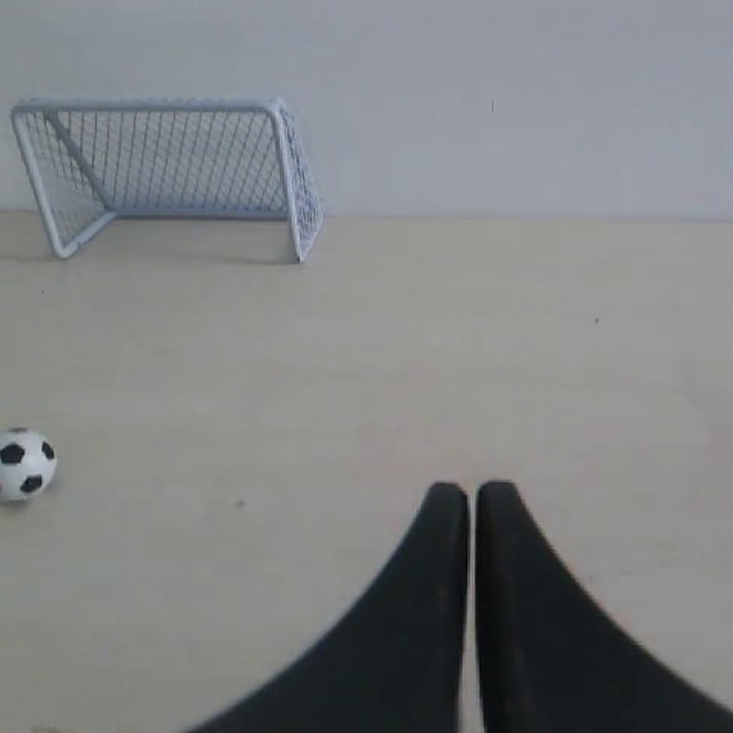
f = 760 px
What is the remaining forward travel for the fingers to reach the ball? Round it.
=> About 9 inches
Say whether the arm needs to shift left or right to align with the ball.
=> Left
